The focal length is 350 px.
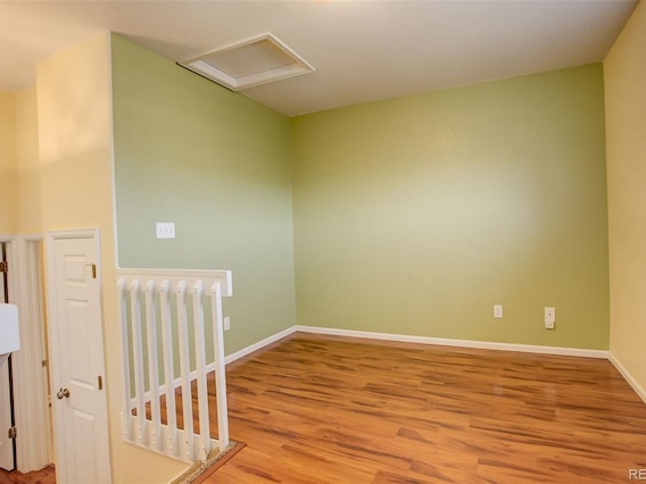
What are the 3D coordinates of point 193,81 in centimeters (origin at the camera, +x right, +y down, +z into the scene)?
(-104, -130, 286)

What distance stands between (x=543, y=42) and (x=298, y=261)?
2.97m

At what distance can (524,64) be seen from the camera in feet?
9.04

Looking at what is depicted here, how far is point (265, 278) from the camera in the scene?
362 centimetres

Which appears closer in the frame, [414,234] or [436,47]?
[436,47]

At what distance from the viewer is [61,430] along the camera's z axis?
104 inches

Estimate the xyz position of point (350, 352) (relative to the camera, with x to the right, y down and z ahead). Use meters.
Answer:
(0.27, 1.04, 3.26)

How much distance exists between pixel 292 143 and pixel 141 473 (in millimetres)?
3256

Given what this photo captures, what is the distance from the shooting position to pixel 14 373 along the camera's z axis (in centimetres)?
307

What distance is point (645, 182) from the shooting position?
78.5 inches

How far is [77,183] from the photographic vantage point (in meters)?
2.43

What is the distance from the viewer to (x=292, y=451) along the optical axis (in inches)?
72.1

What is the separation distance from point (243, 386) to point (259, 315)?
3.10 feet

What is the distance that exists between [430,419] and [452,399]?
1.03 ft

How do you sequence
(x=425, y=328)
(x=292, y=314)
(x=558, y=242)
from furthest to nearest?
1. (x=292, y=314)
2. (x=425, y=328)
3. (x=558, y=242)

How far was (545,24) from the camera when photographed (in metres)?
2.21

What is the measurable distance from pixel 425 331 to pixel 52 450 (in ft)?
11.7

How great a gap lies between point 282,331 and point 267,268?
2.43ft

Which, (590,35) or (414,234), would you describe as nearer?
(590,35)

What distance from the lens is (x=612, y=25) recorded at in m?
2.21

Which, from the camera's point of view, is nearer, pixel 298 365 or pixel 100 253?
pixel 100 253

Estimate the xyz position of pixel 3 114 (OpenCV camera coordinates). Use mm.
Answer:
(-2672, -1074, 3049)

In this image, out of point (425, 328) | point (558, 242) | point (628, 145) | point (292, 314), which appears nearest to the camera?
point (628, 145)
